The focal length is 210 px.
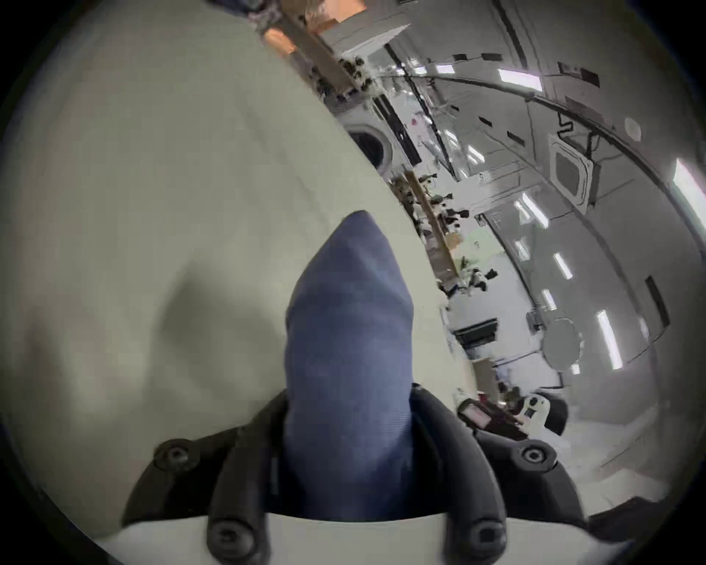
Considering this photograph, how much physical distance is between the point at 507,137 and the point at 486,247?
5219 millimetres

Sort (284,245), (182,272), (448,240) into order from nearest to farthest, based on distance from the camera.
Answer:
(182,272), (284,245), (448,240)

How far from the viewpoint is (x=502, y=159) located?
202.75 inches

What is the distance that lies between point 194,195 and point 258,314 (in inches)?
3.79

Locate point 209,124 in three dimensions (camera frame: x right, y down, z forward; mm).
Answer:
(-136, -150, 128)

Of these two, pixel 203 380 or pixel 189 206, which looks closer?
pixel 203 380

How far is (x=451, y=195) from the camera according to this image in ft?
16.12

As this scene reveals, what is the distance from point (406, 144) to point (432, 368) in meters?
1.34

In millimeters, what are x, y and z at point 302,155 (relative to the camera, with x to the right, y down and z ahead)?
(-80, -198, 279)

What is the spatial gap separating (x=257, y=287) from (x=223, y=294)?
30mm

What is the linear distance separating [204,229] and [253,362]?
3.63 inches

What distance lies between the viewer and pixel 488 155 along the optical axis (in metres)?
5.46

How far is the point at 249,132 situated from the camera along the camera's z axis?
0.590 ft

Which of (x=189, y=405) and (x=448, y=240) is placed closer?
(x=189, y=405)

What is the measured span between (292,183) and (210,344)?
0.662 ft

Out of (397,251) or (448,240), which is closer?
(397,251)

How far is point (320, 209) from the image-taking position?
0.27m

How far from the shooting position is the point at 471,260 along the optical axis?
15.215 feet

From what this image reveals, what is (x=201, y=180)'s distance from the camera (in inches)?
4.59

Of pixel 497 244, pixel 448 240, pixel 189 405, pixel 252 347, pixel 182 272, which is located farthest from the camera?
pixel 497 244

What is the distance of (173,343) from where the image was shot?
7.6cm

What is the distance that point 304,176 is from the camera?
263 mm

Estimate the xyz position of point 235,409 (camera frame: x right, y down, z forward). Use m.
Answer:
(-0.065, 0.070, 0.091)
